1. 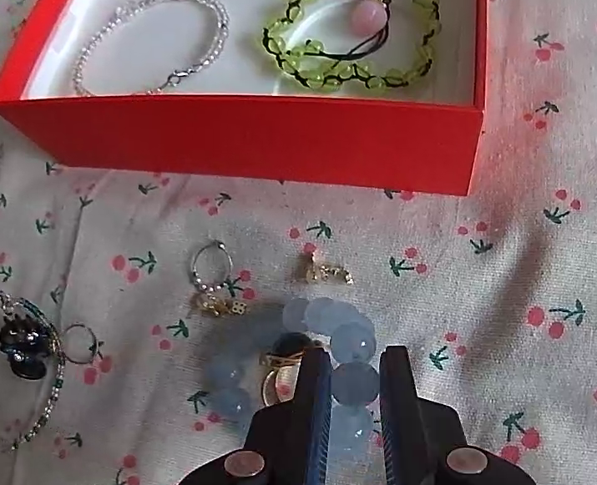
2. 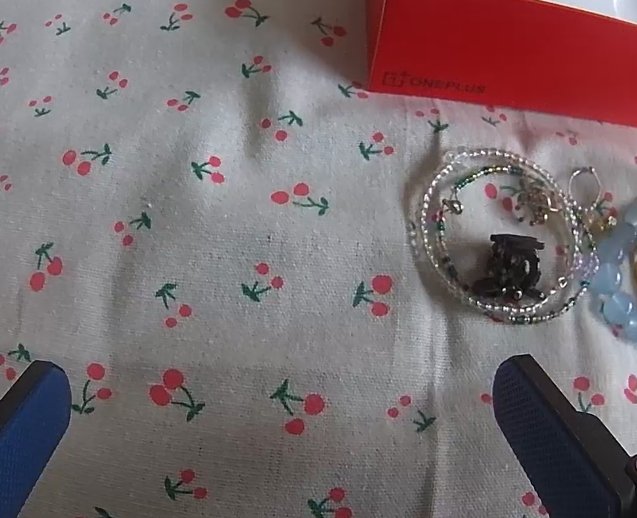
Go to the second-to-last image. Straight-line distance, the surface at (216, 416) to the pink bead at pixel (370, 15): six inches.
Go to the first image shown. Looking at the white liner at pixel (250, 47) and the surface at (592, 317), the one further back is the white liner at pixel (250, 47).
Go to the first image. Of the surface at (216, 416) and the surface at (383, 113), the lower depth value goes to the surface at (383, 113).
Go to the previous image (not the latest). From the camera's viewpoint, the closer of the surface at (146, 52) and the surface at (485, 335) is the surface at (485, 335).
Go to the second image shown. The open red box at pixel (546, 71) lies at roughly seven inches from the camera.
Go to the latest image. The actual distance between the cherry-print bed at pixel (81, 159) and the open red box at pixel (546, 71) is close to seven inches.
